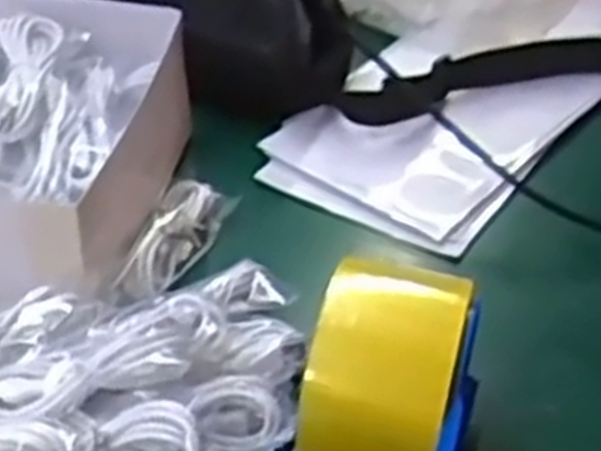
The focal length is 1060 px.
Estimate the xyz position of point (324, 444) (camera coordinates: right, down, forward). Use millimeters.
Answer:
(9, 89, 435)

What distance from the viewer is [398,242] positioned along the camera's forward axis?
0.613 m

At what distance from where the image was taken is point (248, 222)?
623 mm

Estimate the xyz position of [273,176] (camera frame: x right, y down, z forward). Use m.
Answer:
(-0.016, -0.030, 0.650)

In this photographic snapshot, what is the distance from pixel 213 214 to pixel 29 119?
117 mm

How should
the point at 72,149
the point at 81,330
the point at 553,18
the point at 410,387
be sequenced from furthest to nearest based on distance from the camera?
1. the point at 553,18
2. the point at 72,149
3. the point at 81,330
4. the point at 410,387

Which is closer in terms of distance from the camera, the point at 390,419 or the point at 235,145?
the point at 390,419

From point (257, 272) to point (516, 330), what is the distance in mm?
139

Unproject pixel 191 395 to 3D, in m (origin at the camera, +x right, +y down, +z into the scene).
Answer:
(-0.051, 0.079, 0.494)

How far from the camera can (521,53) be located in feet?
2.394

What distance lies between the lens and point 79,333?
0.481m

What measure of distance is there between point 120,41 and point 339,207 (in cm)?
16.7

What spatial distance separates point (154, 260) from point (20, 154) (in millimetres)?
99

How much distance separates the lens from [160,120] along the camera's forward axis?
0.636 metres

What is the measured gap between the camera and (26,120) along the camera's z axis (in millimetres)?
576

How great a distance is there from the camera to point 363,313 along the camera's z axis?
0.433 metres

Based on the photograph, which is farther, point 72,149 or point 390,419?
point 72,149

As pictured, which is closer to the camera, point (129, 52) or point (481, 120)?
point (129, 52)

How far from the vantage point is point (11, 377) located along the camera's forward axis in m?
0.469

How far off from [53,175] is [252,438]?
186 mm

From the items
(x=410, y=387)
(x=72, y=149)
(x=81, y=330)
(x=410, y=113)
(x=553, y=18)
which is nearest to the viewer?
(x=410, y=387)

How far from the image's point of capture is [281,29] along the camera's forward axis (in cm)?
68.6

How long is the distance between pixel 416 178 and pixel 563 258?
101 millimetres
